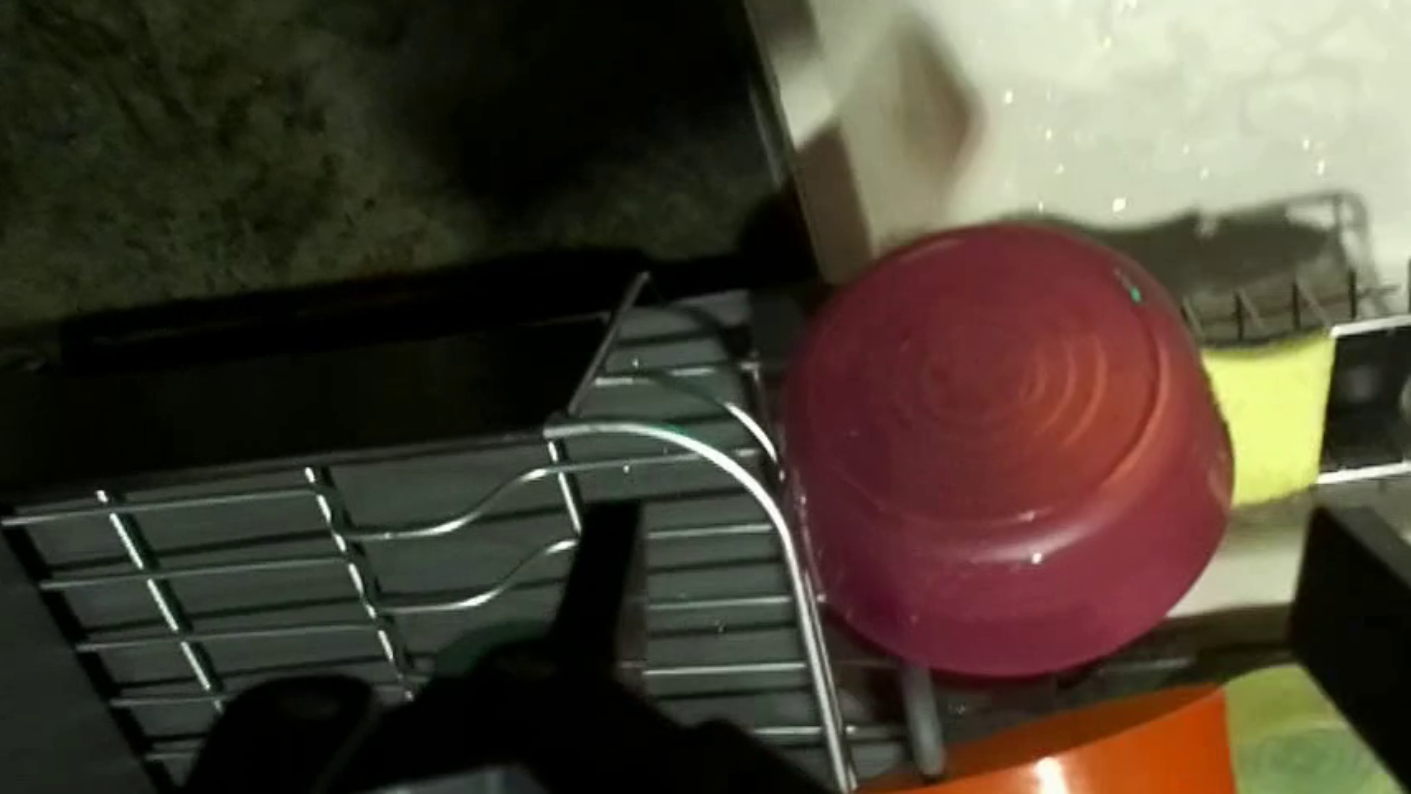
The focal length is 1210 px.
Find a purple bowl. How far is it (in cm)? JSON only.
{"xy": [1010, 451], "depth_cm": 27.0}
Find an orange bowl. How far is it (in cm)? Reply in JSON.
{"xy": [1093, 773], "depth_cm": 34.7}
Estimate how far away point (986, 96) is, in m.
0.58
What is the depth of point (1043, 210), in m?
0.61
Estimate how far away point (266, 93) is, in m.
0.41
